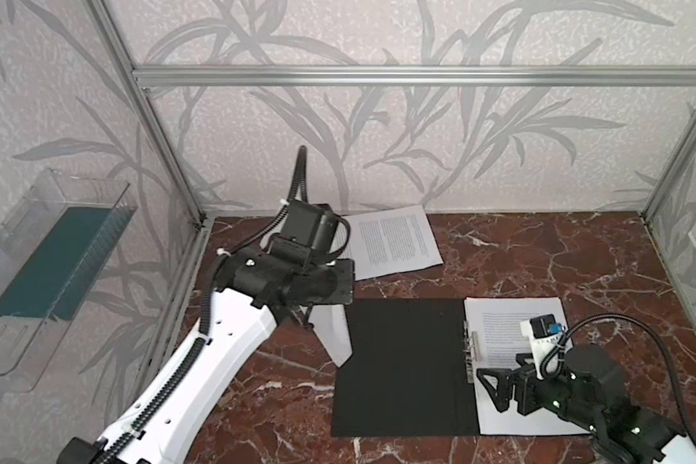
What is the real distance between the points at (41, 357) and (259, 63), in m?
0.65
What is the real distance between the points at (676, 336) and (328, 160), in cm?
87.7
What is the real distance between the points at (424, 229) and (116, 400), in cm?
76.8
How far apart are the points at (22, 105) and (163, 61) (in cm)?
30.1
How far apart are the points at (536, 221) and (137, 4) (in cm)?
98.0
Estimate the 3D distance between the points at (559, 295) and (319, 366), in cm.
55.4
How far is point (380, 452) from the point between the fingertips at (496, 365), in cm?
26.4
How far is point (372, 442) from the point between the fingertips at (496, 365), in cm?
27.3
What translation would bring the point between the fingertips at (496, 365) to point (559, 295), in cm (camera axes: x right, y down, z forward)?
19.5, -9.9, 26.5
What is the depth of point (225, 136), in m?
1.09
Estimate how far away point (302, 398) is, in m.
0.93
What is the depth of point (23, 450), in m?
0.72
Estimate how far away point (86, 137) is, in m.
0.86
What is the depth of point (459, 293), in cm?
109.4
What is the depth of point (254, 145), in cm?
111.4
